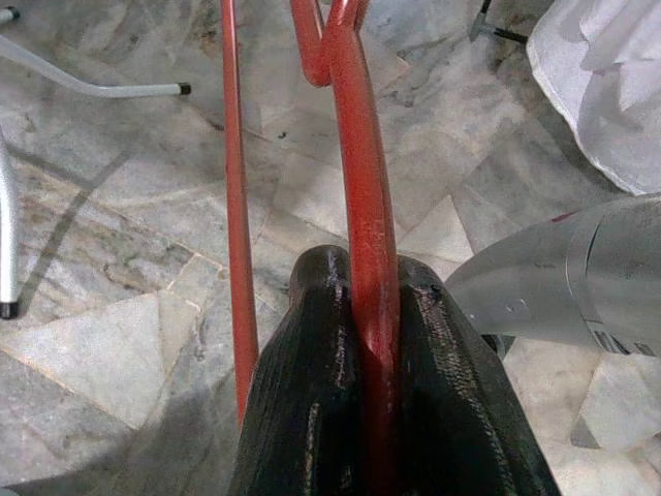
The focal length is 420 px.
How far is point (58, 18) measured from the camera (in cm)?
104.4

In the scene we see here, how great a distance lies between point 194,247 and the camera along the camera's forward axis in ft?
2.723

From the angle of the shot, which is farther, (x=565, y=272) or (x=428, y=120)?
(x=428, y=120)

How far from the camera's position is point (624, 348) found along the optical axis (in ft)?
0.831

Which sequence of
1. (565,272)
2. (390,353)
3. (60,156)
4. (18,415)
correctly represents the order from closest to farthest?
(390,353), (565,272), (18,415), (60,156)

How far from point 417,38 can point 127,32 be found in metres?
0.755

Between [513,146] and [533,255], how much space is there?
0.822 metres

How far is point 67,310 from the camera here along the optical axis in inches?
29.91

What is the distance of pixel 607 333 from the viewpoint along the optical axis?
25.3 cm

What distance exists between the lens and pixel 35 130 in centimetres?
90.7

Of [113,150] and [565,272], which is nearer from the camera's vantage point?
[565,272]

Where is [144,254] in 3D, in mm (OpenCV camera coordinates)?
(-369, 12, 815)

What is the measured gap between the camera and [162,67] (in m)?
1.009

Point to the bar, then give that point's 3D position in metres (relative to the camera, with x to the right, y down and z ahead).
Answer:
(363,187), at (0.005, -0.011, 0.075)

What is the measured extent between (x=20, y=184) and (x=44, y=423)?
0.478 metres

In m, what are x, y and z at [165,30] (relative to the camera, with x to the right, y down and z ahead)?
(-0.426, -0.554, 1.059)

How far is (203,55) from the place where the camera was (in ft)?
3.401

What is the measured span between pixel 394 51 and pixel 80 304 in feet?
3.130
